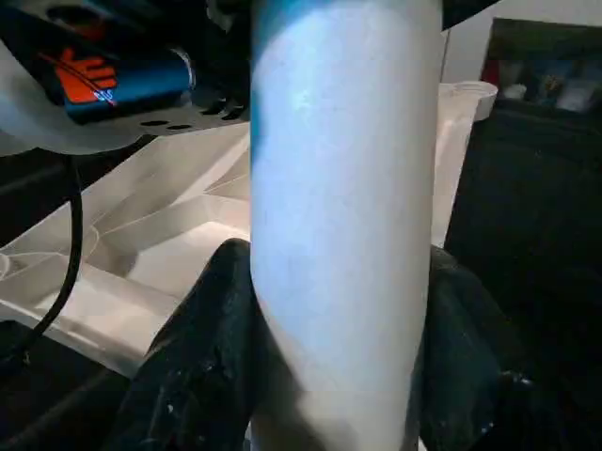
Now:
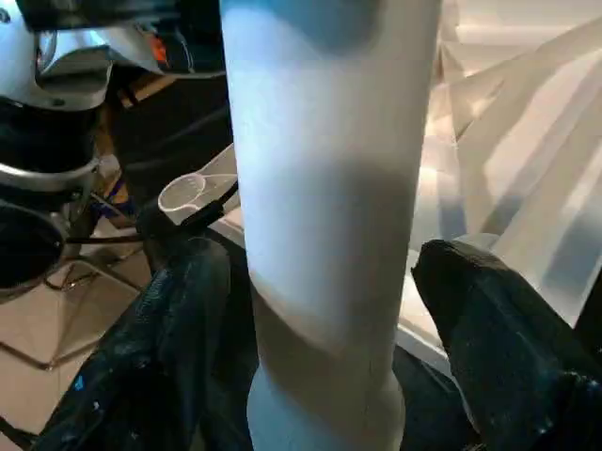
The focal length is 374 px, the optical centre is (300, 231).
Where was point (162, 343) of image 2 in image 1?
on the gripper
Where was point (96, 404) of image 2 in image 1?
on the gripper
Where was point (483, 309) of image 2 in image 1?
on the gripper
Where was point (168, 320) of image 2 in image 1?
on the gripper
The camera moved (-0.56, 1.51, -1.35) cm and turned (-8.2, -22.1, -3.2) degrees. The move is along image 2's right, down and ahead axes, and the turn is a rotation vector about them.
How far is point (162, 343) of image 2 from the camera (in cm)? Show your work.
Match in image 1: it moves with the camera, so can't triangulate
Depth ≈ 6.0 cm
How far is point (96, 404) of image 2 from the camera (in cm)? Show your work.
Match in image 1: it moves with the camera, so can't triangulate
Depth ≈ 5.2 cm
